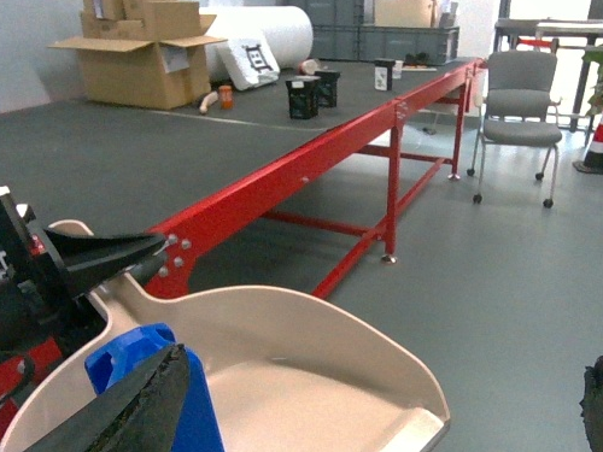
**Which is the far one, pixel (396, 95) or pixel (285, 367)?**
Comparing pixel (285, 367) and pixel (396, 95), the more distant object is pixel (396, 95).

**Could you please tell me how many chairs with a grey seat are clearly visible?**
One chair

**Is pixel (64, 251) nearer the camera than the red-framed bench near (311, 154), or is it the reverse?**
Between pixel (64, 251) and the red-framed bench near (311, 154), the one more in the foreground is pixel (64, 251).

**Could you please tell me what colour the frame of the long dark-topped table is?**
The frame of the long table is red.

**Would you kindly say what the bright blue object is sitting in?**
A cream-coloured, curved container

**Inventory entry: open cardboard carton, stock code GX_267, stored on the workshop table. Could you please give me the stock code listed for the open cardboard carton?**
The stock code listed for the carton is GX_267.

